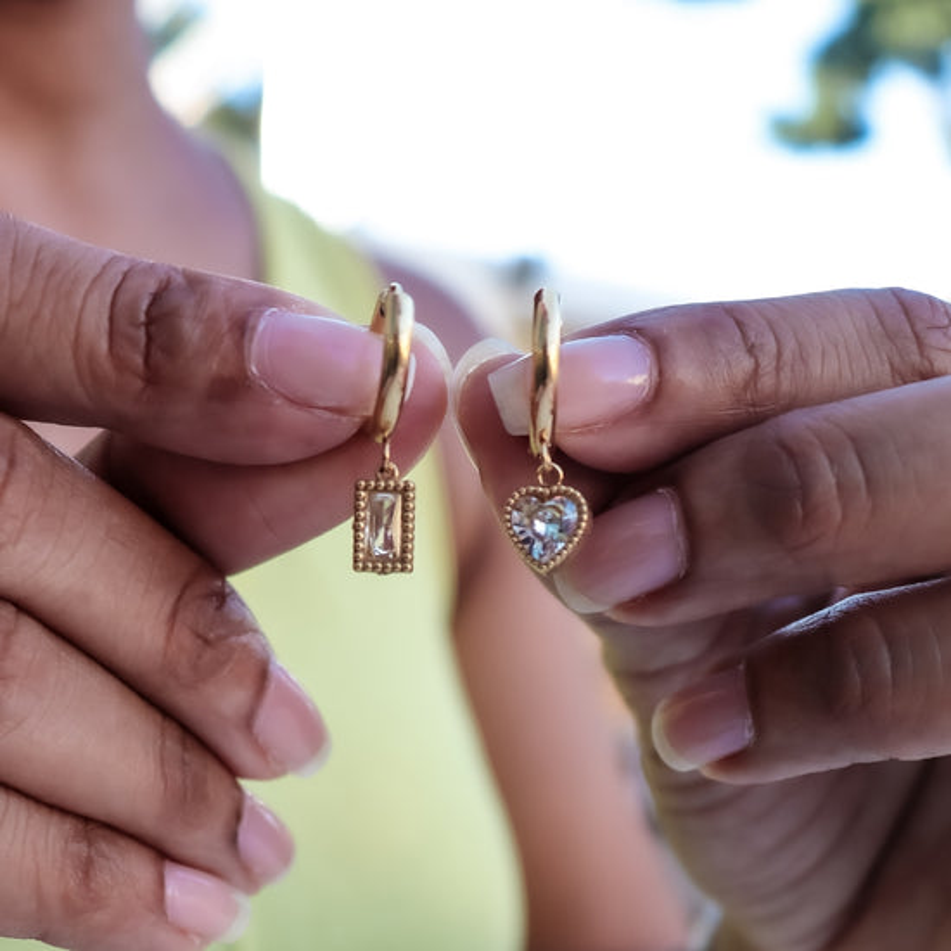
**Question:** From the image, estimate how long the gold hoop earring near (388,488) really is. Give it in cm.
**Answer:** The object referred to as the gold hoop earring near (388,488) is roughly 2.6 cm long.

**Question:** Give me the depth of the heart-shaped gemstone near (547,524). Give it in cm.
**Answer:** The camera is separated from the heart-shaped gemstone near (547,524) by 15.5 cm.

**Question:** How far off is the clear gemstone near (382,524) from whoever took this picture? Give it in cm.
**Answer:** The distance between the camera and the clear gemstone near (382,524) comes out to 15.6 cm.

